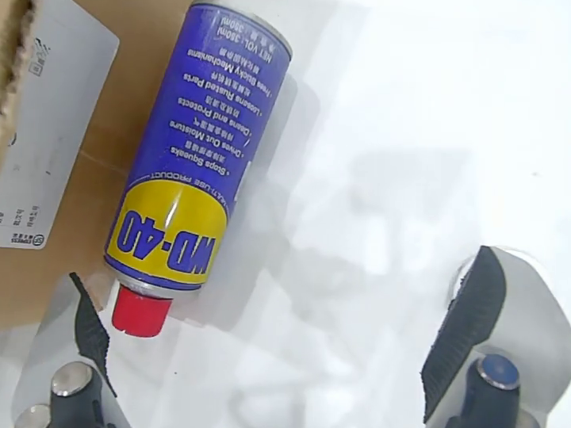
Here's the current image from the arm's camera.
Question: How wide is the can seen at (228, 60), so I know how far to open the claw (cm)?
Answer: I'd say 6.2 centimetres.

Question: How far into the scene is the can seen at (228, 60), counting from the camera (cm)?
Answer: 20.5 centimetres from the camera.

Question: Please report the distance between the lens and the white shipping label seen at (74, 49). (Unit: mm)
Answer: I'd estimate 206 millimetres.

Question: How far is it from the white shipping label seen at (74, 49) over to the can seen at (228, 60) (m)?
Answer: Around 0.087 metres.

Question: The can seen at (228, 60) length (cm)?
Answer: I'd say 20.4 centimetres.

